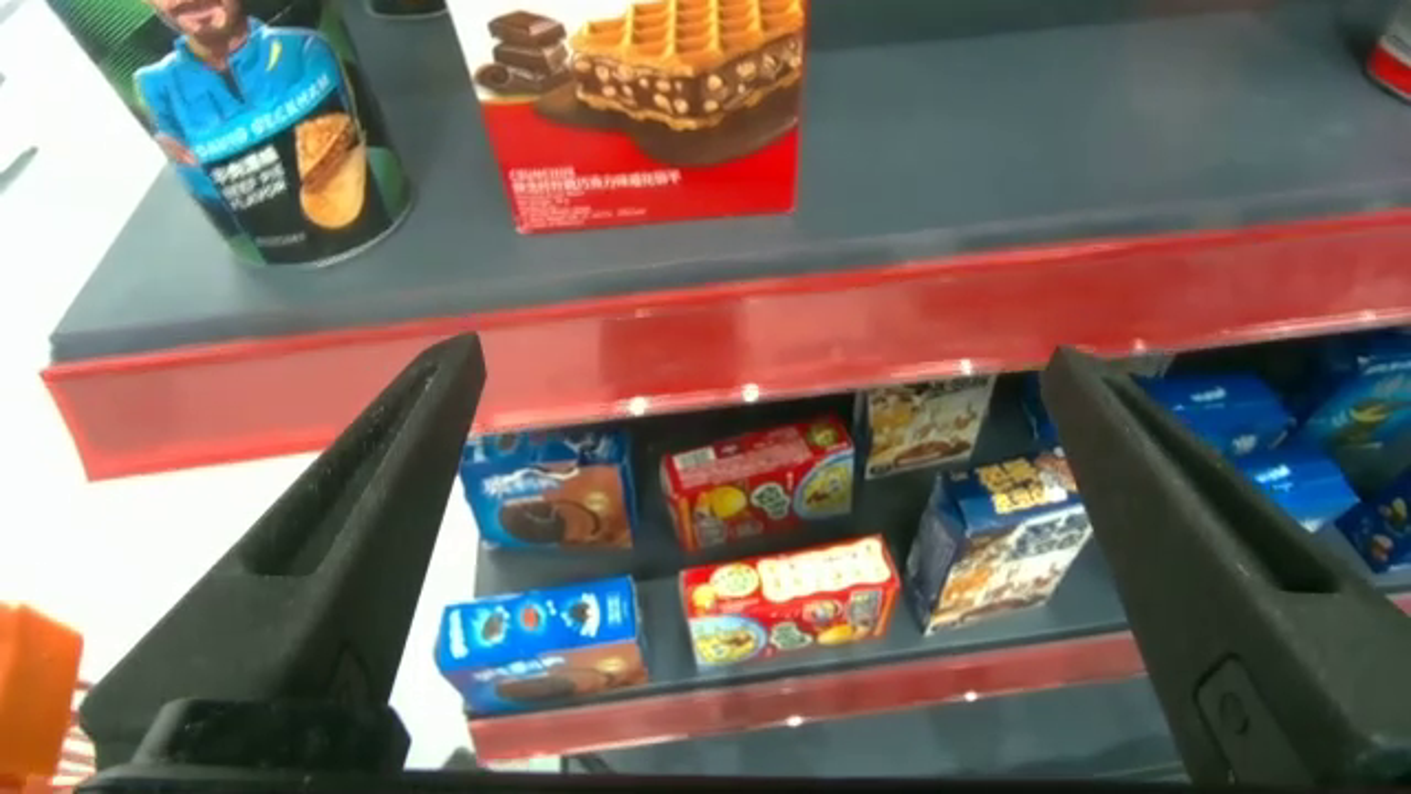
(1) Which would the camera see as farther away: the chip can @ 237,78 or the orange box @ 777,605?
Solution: the orange box
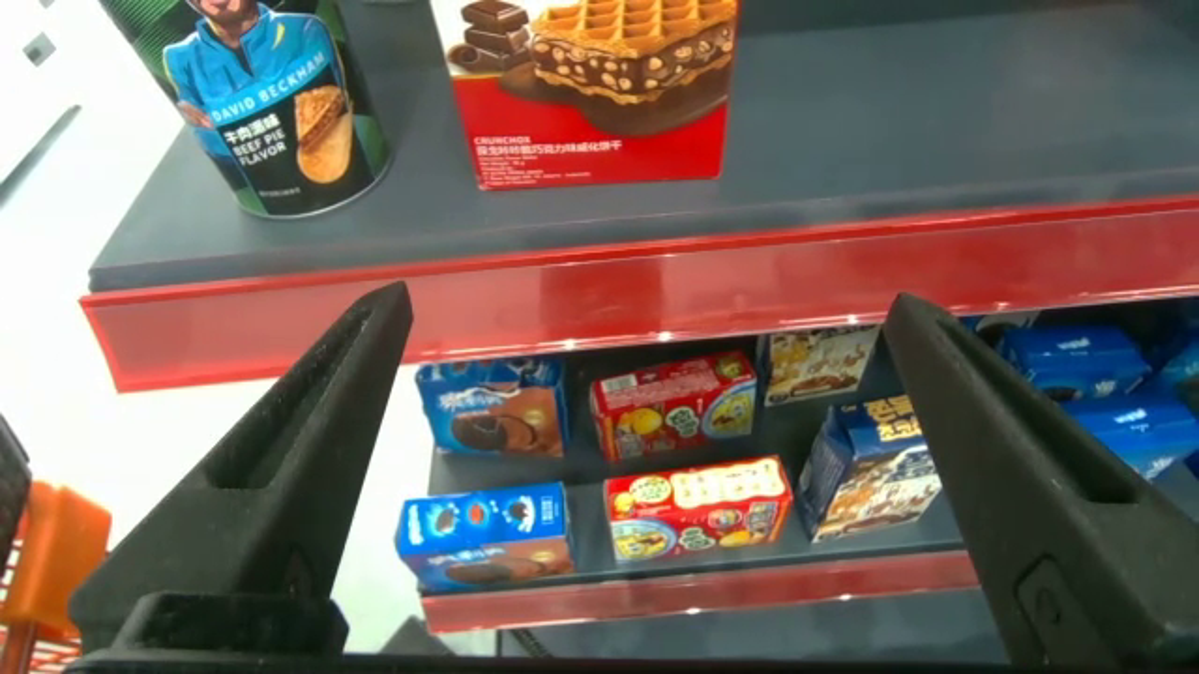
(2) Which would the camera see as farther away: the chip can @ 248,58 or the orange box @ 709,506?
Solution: the orange box
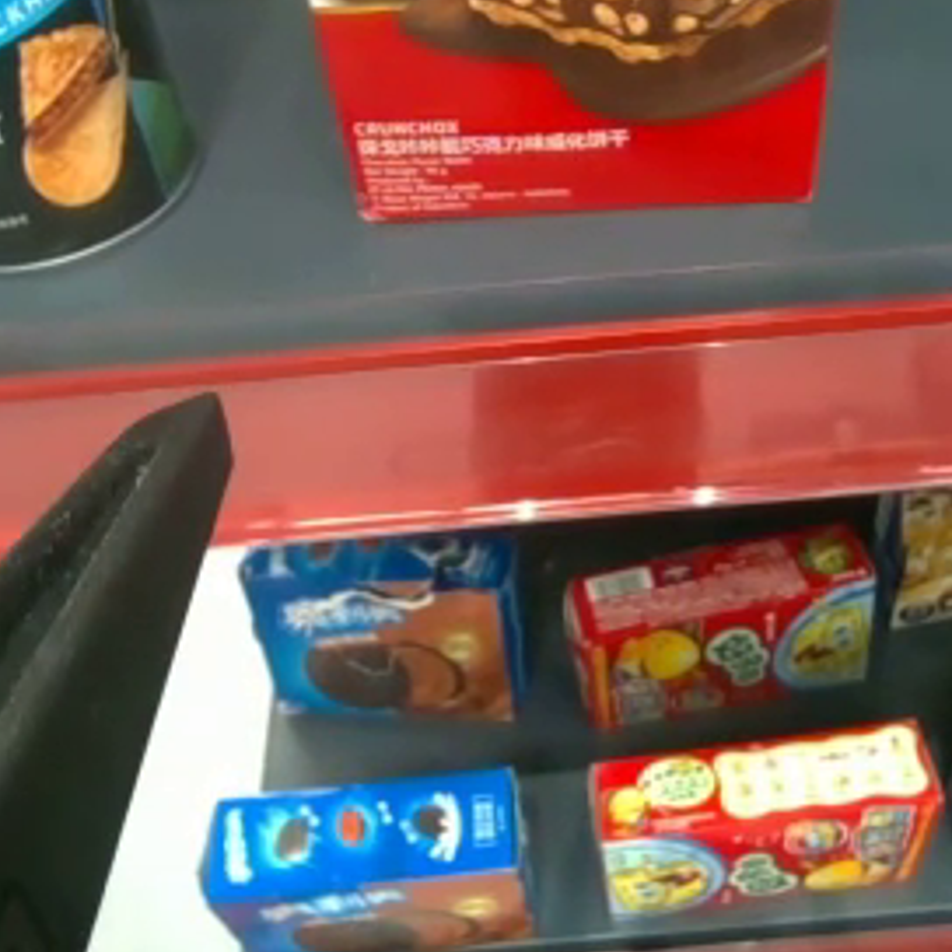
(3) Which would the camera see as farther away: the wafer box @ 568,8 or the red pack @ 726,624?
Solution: the red pack
